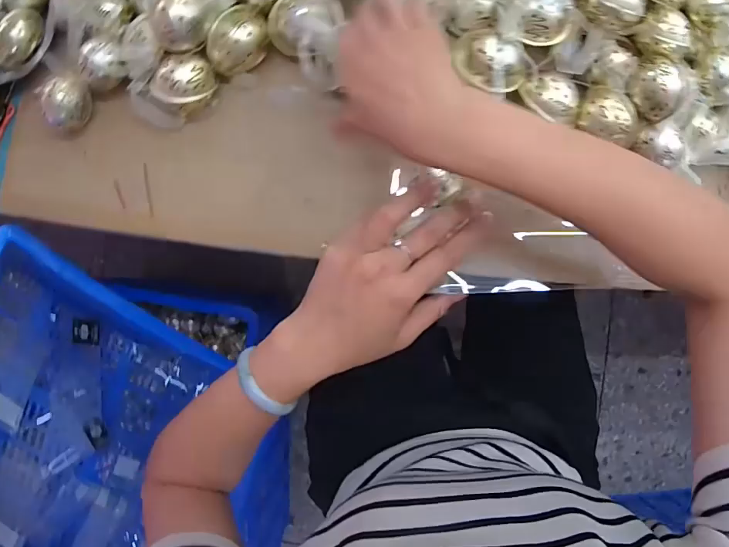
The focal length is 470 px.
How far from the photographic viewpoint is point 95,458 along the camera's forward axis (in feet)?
2.481

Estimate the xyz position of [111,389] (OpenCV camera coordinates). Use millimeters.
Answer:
(-511, 237, 829)

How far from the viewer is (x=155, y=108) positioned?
0.392 m

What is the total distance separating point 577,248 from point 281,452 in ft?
1.034

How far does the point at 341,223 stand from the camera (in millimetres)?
409

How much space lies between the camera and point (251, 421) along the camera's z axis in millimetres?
358

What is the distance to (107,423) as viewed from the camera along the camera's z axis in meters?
0.803

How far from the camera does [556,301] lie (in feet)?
1.910

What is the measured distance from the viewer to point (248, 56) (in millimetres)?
362

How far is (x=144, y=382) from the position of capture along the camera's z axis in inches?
36.10

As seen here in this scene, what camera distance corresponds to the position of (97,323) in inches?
30.88

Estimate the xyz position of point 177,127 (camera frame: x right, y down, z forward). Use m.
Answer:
(-0.175, -0.126, 0.394)

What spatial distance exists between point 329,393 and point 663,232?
0.543 metres

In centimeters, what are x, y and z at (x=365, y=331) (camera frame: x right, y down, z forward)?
(0.0, 4.1, 33.1)
